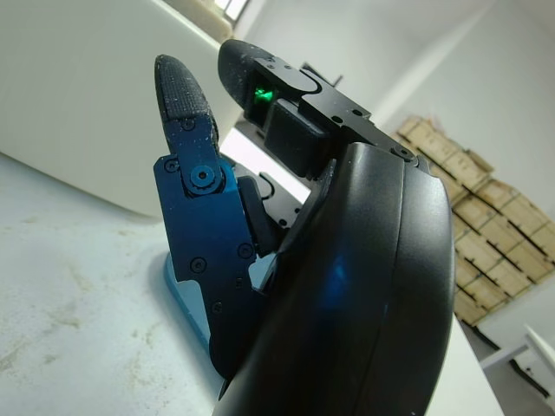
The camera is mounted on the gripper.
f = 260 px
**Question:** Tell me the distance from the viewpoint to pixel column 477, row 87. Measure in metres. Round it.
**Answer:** Somewhere near 2.67 metres.

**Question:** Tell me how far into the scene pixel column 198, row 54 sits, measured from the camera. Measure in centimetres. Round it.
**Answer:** 18 centimetres from the camera.

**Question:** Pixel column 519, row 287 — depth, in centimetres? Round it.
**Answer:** The depth is 272 centimetres.

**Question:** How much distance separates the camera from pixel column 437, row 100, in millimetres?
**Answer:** Close to 2803 millimetres.

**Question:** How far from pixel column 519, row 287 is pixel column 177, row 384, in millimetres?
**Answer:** Around 3832 millimetres, point to point.

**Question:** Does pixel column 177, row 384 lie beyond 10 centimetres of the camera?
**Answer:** Yes

